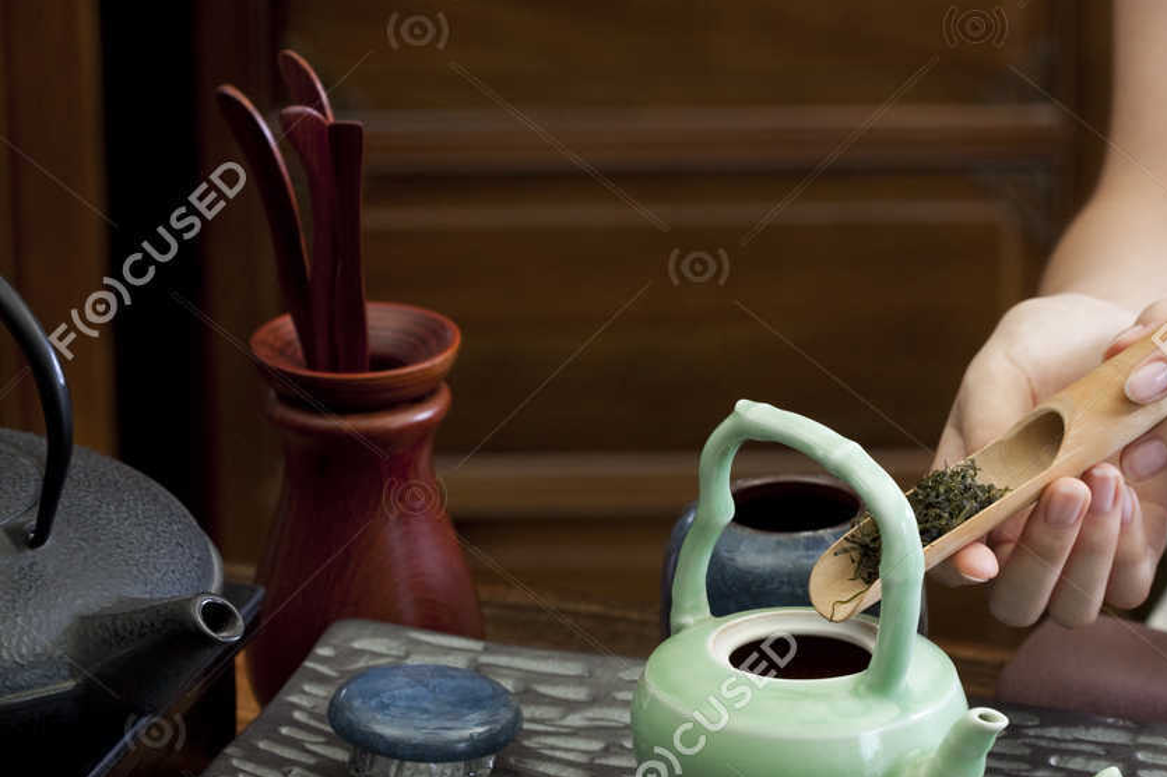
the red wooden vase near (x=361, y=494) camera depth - 1.37 m
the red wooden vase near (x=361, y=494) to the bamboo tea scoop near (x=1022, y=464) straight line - 0.22 m
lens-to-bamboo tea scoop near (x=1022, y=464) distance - 1.33 m
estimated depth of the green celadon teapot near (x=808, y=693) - 1.22 m
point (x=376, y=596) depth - 1.38 m
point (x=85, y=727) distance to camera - 1.26 m
